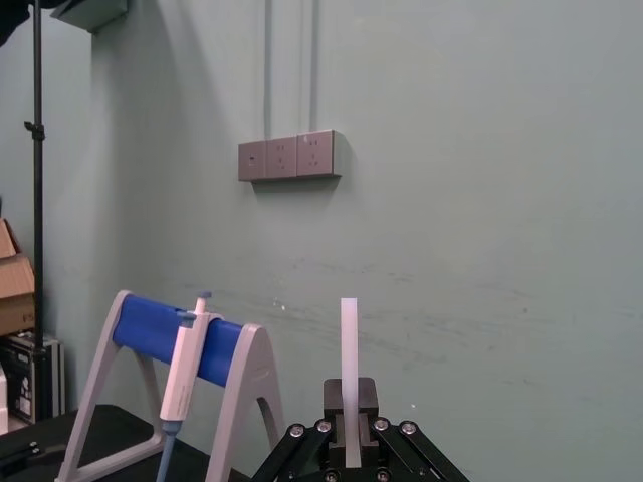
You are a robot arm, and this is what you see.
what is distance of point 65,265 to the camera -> Maybe 149.6 centimetres.
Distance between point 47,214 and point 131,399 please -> Somewhere around 83.8 centimetres.
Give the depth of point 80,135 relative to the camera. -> I'd estimate 139.8 centimetres.
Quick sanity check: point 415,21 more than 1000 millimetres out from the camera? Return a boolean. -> False
